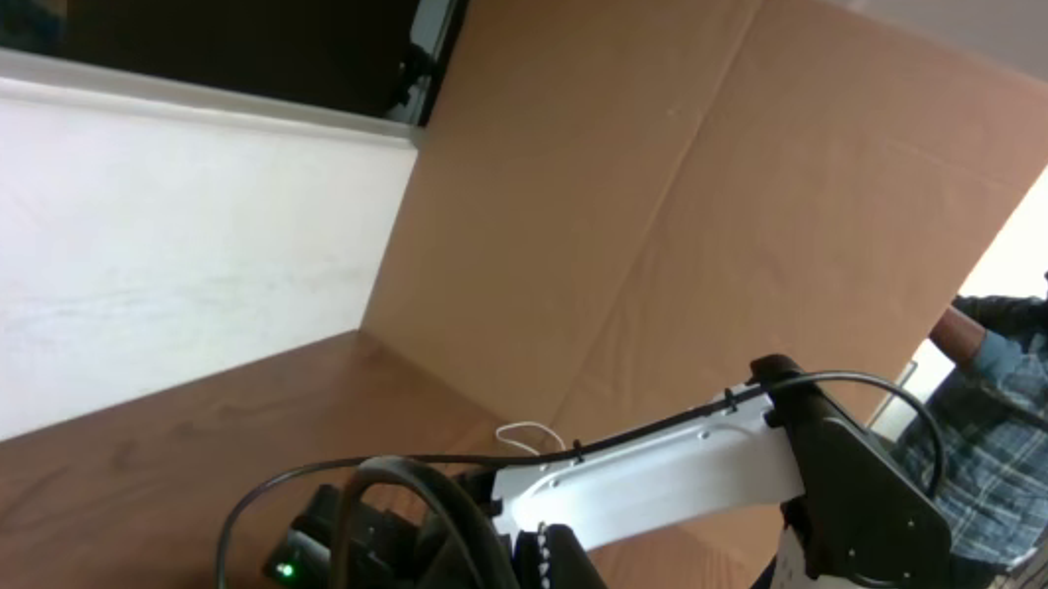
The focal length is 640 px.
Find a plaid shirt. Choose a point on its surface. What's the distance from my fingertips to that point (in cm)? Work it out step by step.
Where the fingertips would meet: pixel (506, 561), depth ≈ 9.5 cm
Plaid shirt: pixel (1035, 410), depth ≈ 118.4 cm
Ahead = object depth − fingertip depth = 118.4 − 9.5 = 108.9 cm
Right of the fingertips ≈ 97.7 cm
Down from the fingertips ≈ 10.8 cm
Total distance = √(ahead² + right² + down²) = √(108.9² + 97.7² + 10.8²) = 146.7 cm
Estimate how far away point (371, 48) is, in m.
1.151
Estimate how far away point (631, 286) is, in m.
1.006
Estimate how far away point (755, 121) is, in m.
0.890
